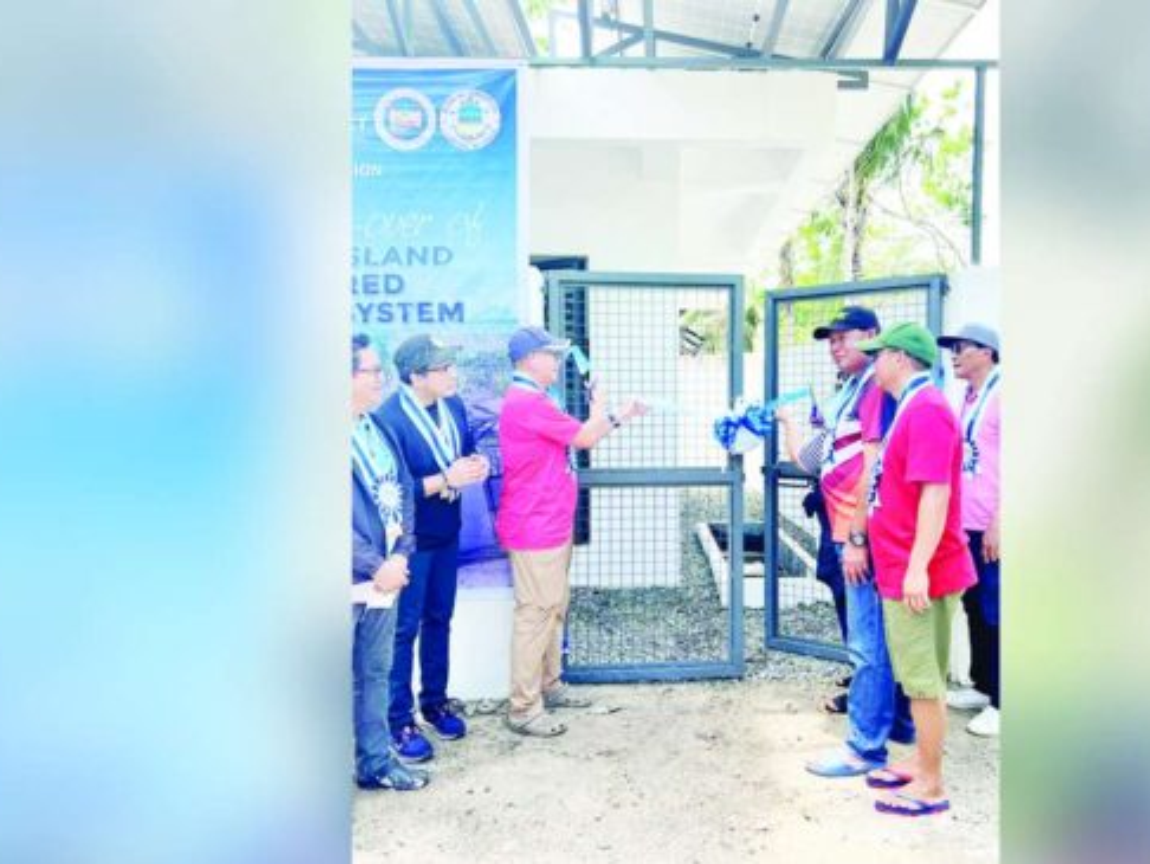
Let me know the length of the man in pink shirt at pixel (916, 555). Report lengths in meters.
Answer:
1.60 m.
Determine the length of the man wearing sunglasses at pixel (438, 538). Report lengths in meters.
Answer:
1.67 m.
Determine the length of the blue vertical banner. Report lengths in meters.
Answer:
2.27 m.
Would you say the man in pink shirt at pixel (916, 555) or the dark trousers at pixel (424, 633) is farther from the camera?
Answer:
The dark trousers.
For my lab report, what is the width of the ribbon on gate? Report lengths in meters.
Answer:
0.20 m.
